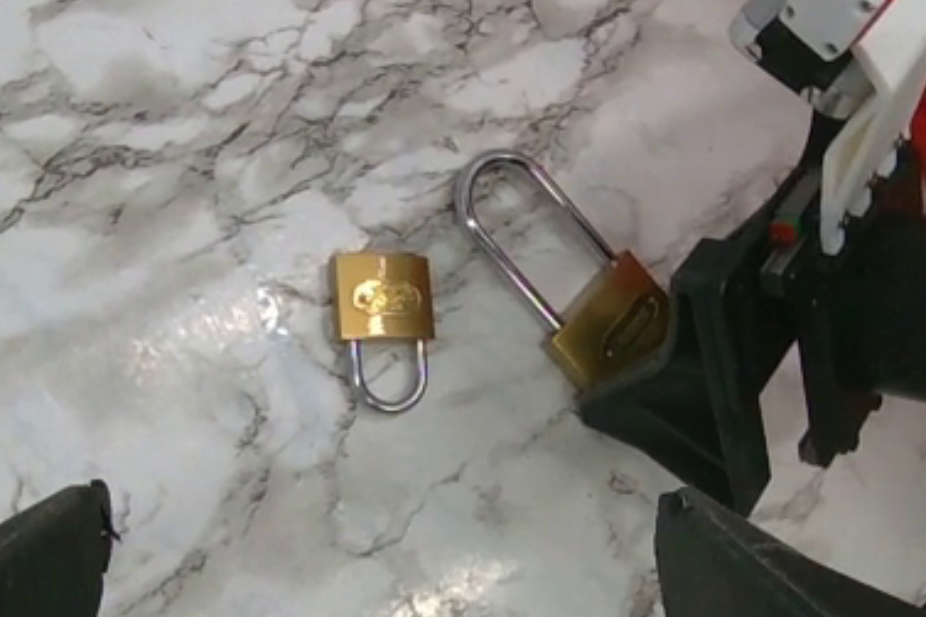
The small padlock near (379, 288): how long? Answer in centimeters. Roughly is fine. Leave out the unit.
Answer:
6
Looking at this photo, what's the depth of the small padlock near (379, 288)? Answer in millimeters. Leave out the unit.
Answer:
343
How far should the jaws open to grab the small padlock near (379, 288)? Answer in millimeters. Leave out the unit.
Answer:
35
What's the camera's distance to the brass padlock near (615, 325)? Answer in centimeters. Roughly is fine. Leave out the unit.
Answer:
38
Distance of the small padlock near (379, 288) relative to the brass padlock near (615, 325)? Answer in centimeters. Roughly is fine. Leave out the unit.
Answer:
10
